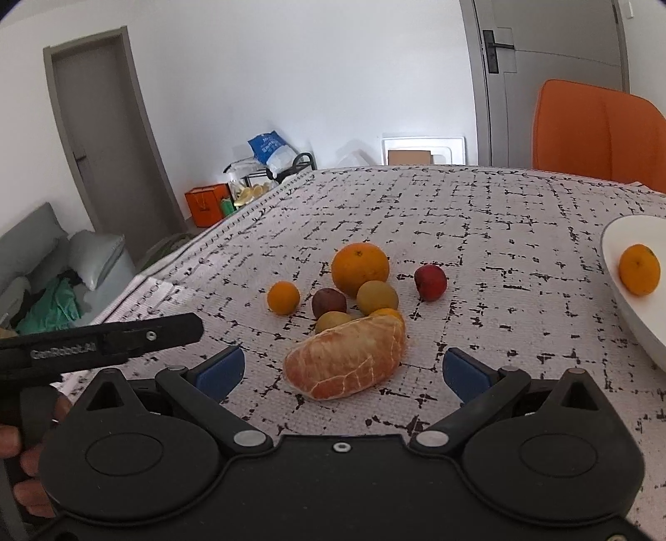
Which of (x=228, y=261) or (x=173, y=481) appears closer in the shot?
(x=173, y=481)

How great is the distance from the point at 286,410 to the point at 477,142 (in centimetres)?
164.7

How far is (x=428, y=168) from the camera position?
1.495 ft

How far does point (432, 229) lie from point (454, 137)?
1.455 meters

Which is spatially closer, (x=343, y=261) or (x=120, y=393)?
(x=120, y=393)

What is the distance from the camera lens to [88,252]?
1.256 meters

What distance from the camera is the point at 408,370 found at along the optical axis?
0.171m

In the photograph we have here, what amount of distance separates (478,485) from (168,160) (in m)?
2.820

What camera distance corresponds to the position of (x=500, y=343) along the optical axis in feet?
0.557

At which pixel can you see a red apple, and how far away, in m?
(431, 282), 0.207 m

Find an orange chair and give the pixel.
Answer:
(599, 133)

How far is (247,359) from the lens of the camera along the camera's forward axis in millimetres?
201

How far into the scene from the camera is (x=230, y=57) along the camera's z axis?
162.6 cm

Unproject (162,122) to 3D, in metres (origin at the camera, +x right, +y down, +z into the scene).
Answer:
(-1.518, -1.292, 2.085)

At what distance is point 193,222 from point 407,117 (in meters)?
1.997

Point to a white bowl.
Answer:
(624, 287)

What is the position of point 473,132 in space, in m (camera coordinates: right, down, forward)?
(0.683, -0.745, 1.403)

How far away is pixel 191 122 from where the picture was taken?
205.8 cm

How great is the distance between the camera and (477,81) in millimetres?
1221

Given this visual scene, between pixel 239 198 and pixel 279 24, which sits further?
pixel 239 198

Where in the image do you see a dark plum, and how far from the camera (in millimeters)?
[329,302], 208 millimeters
